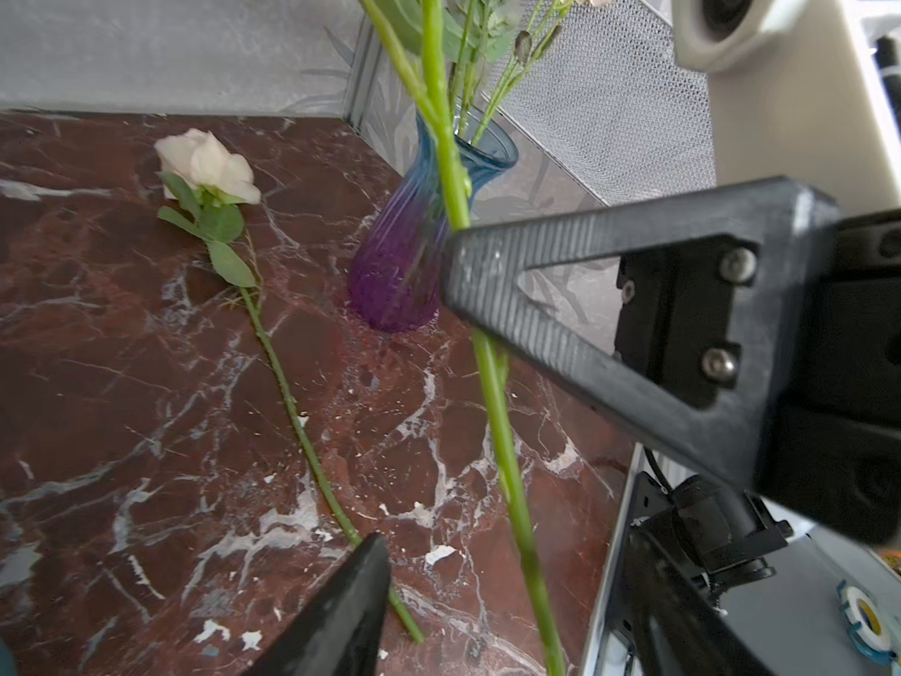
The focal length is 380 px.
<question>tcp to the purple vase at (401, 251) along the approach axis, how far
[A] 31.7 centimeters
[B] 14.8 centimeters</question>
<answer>[A]</answer>
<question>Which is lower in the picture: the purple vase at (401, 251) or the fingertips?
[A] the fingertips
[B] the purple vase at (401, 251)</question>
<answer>[A]</answer>
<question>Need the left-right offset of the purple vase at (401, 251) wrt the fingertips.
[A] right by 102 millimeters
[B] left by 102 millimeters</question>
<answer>[B]</answer>
